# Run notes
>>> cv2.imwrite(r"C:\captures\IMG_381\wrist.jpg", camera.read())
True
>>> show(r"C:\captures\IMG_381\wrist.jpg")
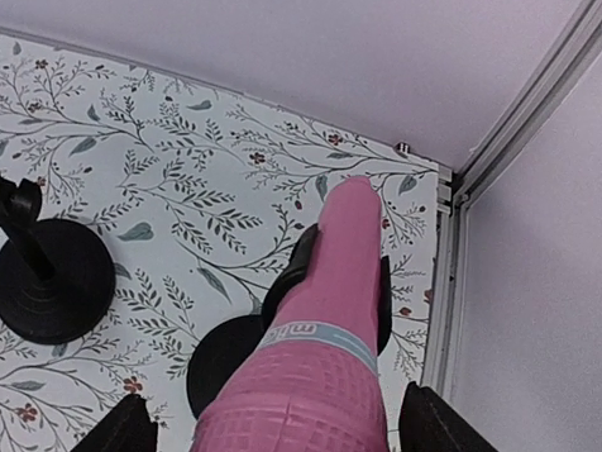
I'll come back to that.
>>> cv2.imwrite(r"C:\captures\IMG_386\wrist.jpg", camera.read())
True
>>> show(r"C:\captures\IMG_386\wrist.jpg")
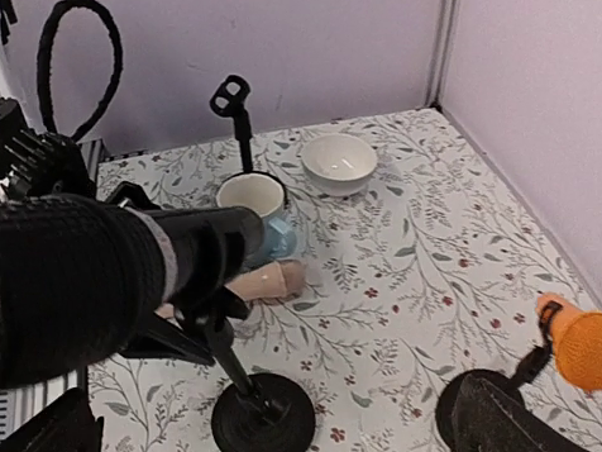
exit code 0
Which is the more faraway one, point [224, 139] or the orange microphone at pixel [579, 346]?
point [224, 139]
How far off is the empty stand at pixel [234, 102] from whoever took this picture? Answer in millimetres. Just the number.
531
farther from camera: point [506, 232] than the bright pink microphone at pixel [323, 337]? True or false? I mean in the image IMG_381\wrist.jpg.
true
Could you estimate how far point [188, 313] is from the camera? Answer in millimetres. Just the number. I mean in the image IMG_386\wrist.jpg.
194
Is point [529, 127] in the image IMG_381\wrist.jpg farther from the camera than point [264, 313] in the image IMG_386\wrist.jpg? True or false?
false
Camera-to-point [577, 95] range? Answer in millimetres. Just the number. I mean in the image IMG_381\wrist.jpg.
329
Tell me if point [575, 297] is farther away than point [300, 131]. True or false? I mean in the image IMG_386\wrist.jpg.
false
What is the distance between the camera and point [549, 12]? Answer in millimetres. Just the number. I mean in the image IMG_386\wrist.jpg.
535
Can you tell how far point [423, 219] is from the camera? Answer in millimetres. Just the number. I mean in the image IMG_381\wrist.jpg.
438
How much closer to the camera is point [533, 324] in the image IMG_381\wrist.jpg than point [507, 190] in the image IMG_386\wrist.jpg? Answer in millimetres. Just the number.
397
